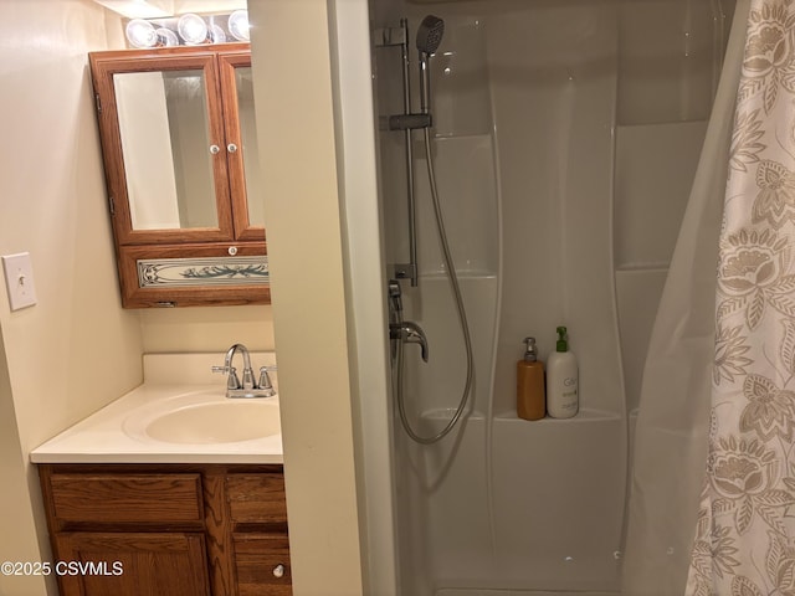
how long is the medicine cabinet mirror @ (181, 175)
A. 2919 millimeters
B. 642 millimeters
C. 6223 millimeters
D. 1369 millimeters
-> B
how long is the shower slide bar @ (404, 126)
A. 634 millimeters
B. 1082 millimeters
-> A
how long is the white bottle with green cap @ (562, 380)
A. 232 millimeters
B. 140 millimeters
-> A
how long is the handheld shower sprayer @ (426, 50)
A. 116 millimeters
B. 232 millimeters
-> B
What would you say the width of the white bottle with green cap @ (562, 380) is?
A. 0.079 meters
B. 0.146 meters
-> A
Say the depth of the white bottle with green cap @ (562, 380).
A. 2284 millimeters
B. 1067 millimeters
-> A
